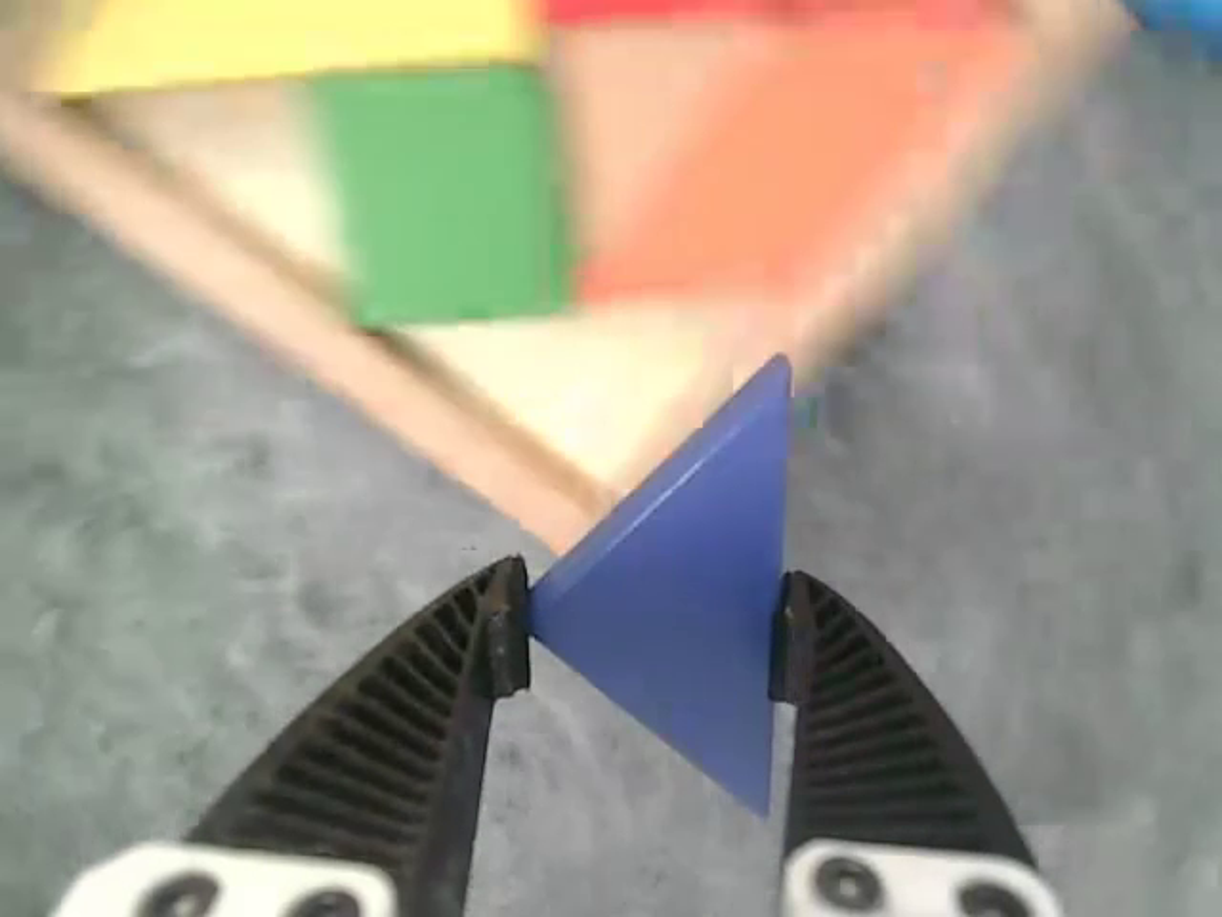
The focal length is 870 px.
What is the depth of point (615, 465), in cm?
15.3
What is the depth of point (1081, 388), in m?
0.15
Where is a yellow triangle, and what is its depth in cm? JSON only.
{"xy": [134, 42], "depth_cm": 12.1}
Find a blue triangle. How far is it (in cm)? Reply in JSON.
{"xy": [659, 606], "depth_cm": 12.1}
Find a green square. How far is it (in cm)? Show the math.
Position in the image: (443, 153)
Opposite edges: (430, 72), (457, 319)
Size in the image = √((457 - 430)² + (319 - 72)²) = 248 px
Physical size ≈ 3.6 cm
Depth = focal length · physical size / size in the image = 870 · 3.6 / 248 = 12.6 cm
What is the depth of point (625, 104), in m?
0.13
